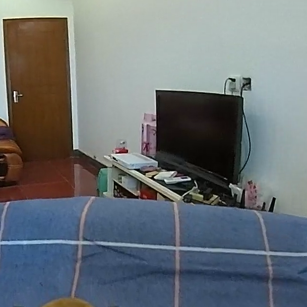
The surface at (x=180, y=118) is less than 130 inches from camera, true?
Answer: yes
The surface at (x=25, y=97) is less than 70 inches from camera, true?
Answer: no
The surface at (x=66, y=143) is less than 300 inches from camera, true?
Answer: yes
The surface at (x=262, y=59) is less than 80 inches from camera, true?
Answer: yes
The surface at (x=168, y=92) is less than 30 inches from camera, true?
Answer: no
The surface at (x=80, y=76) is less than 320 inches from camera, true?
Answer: yes
